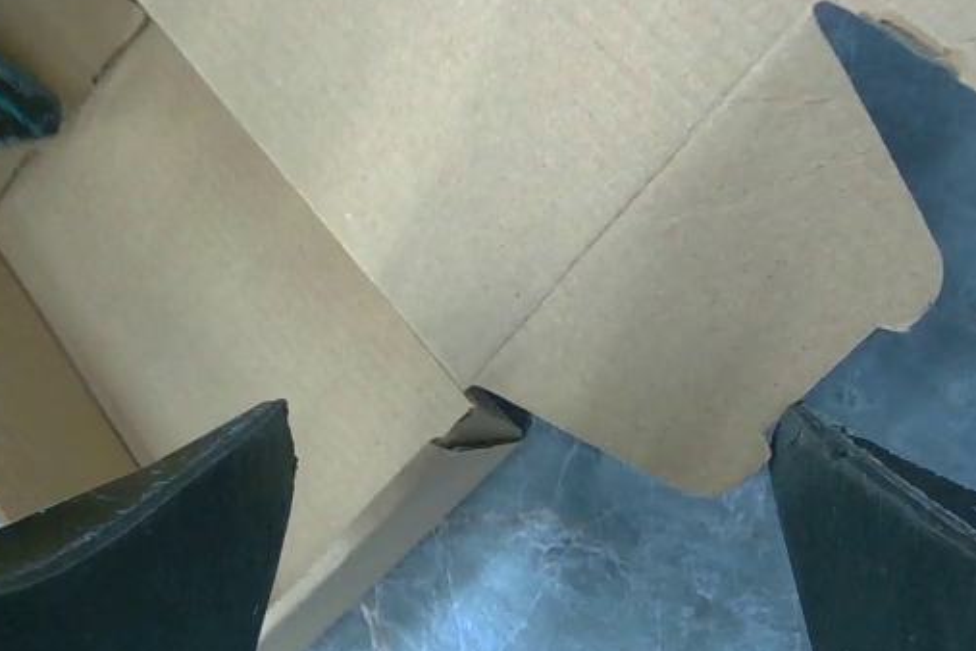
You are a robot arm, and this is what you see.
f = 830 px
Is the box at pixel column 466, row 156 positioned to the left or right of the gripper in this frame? left
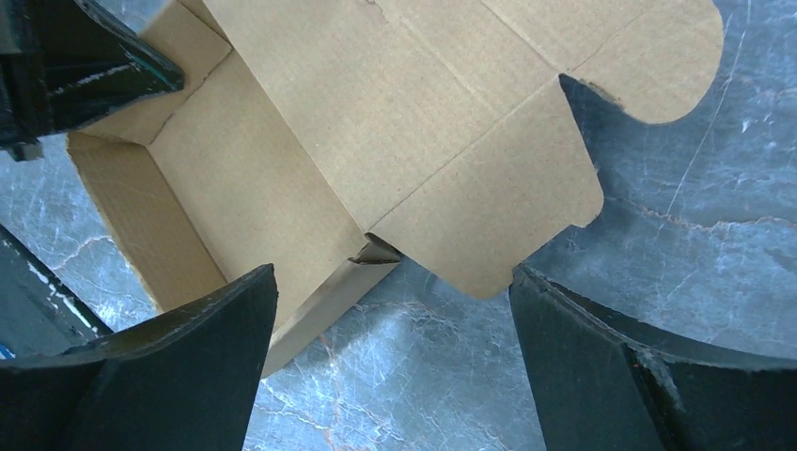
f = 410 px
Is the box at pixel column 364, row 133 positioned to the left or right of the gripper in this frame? left
